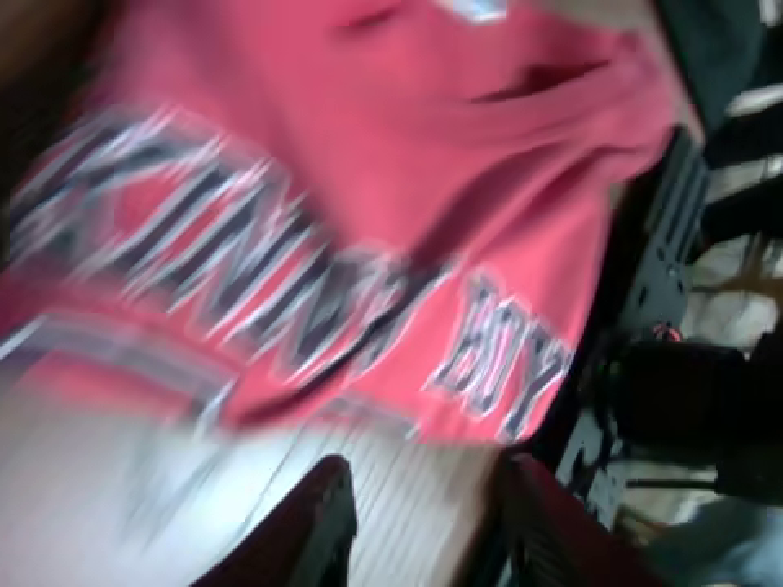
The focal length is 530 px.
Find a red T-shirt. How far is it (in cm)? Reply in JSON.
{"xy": [309, 212], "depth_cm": 15.7}
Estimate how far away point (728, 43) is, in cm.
45.1
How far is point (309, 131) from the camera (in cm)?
15.5
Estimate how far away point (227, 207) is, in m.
0.14
